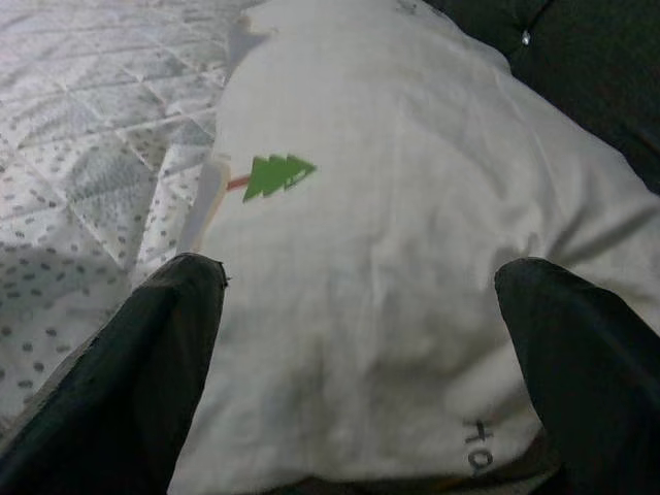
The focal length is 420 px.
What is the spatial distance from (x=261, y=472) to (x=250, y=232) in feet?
0.479

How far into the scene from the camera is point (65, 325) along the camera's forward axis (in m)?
0.313

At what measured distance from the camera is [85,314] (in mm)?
324

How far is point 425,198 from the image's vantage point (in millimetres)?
246

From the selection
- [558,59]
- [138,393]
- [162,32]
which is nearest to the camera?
[138,393]

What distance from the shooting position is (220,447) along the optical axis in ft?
0.820

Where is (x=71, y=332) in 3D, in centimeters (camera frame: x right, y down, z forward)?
(-19.3, 6.5, 31.0)

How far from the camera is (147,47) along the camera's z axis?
0.679 metres

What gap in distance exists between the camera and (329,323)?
0.237m

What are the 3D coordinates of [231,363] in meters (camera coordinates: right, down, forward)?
(-0.058, 0.069, 0.244)

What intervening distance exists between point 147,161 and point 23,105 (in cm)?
17.4

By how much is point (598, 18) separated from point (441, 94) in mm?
183

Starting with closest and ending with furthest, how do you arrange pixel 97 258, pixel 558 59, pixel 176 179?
pixel 97 258 → pixel 558 59 → pixel 176 179

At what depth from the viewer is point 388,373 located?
24.1 centimetres

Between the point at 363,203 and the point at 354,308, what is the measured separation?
0.203 ft

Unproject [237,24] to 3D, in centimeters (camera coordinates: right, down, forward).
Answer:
(-12.0, -28.0, 53.2)

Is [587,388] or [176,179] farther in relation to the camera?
[176,179]

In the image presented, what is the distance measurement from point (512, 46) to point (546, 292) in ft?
1.627

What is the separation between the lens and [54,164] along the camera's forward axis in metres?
0.435

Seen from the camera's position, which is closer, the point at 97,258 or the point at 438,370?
the point at 438,370

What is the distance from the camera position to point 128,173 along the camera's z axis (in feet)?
1.484

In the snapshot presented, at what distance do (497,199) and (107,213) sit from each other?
13.81 inches

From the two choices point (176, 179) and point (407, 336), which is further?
point (176, 179)
